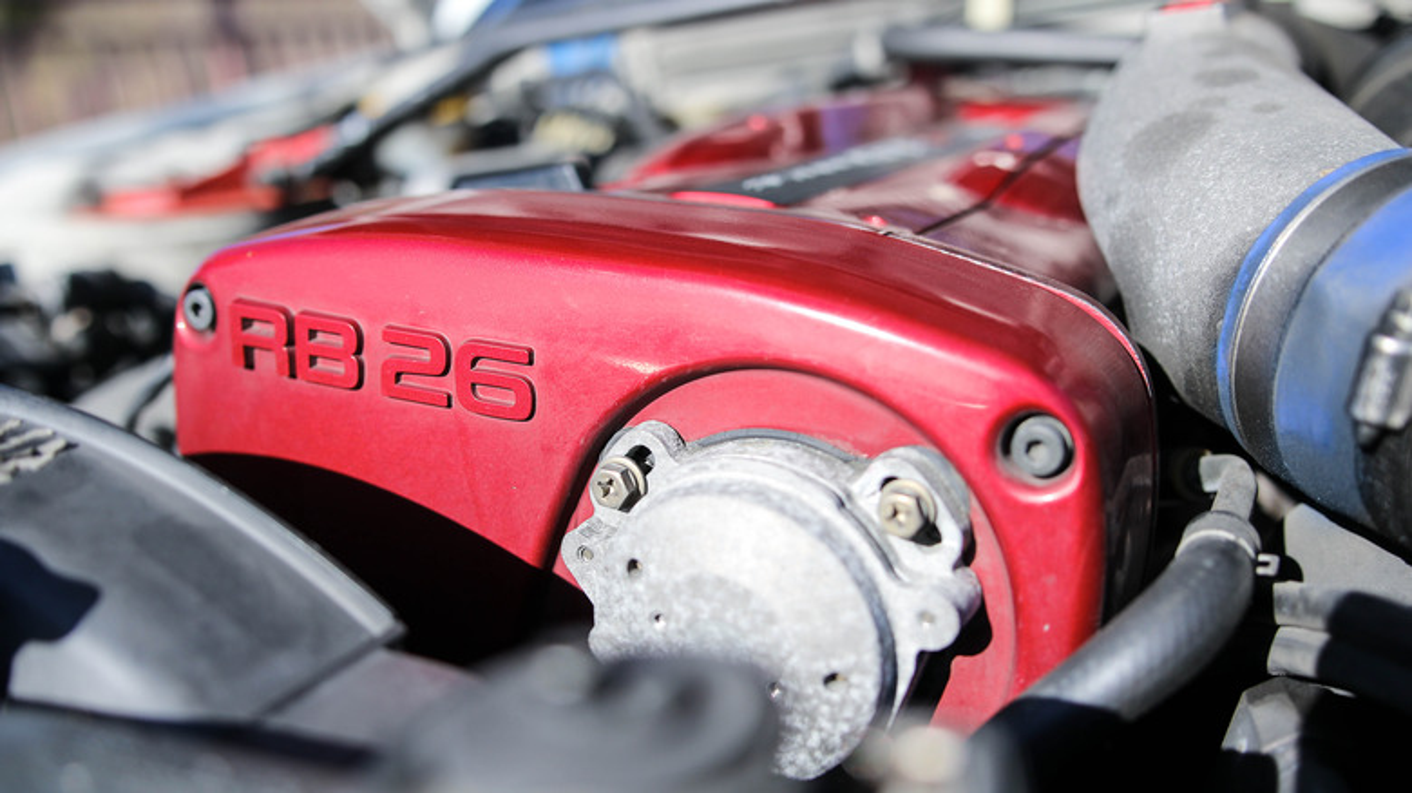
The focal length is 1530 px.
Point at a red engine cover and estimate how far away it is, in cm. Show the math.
Pixel: (697, 352)
Opposite edges: (183, 323), (1154, 453)
Size in pixels = √((1154 − 183)² + (453 − 323)²) = 980 px
Real size ≈ 31.5 cm
Distance from the camera = focal length × real size ÷ size in pixels = 1530 × 31.5 ÷ 980 = 49.2 cm
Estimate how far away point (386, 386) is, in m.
0.531
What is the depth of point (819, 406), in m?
0.473
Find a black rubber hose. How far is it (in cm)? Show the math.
Pixel: (1141, 643)
Opposite edges: (1025, 759), (1253, 531)
Size in pixels = √((1253 − 1025)² + (759 − 531)²) = 322 px
Real size ≈ 8.9 cm
Distance from the camera = focal length × real size ÷ size in pixels = 1530 × 8.9 ÷ 322 = 42.3 cm
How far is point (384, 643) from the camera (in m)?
0.424
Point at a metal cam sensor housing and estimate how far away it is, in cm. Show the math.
Pixel: (781, 571)
Opposite edges: (578, 527), (969, 614)
Size in pixels = √((969 − 578)² + (614 − 527)²) = 401 px
Real size ≈ 11.7 cm
Distance from the camera = focal length × real size ÷ size in pixels = 1530 × 11.7 ÷ 401 = 44.6 cm
